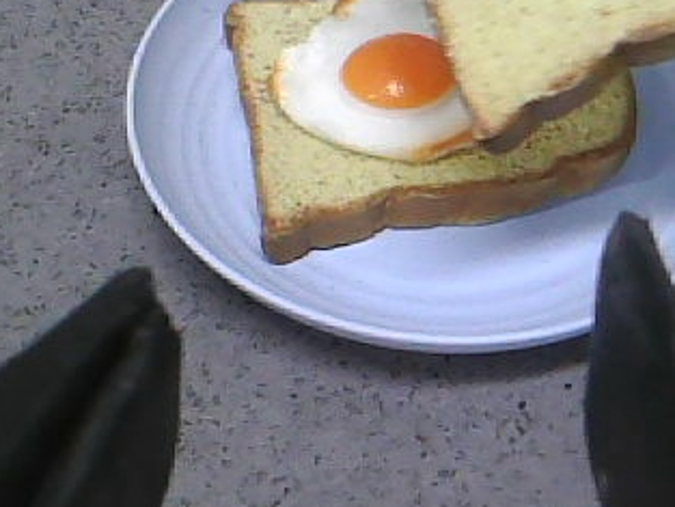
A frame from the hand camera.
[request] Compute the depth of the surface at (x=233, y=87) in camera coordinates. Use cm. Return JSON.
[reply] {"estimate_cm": 40.7}
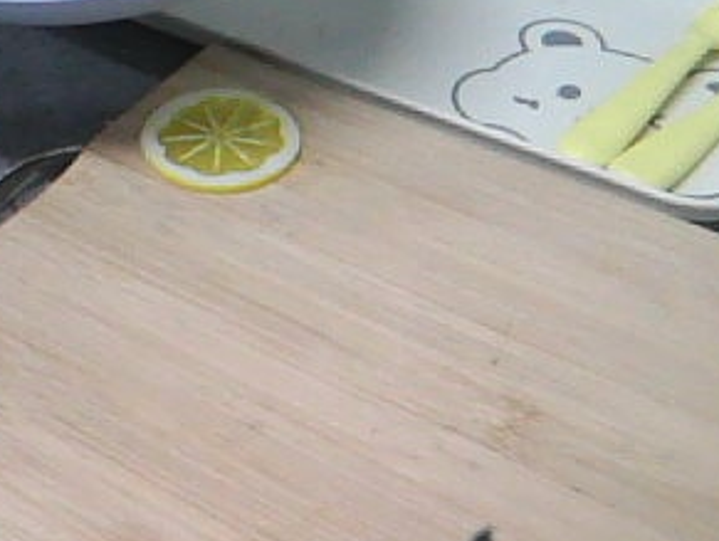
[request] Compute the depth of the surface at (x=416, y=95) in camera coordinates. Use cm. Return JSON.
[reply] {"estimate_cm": 50.5}
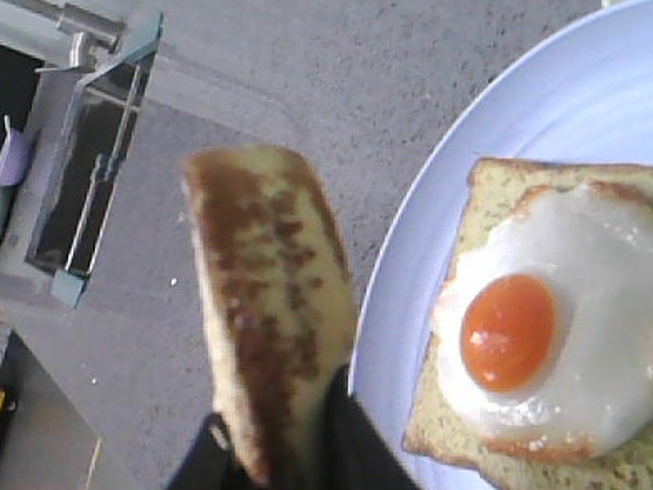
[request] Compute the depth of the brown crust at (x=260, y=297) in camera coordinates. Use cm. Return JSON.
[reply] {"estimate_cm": 10.1}
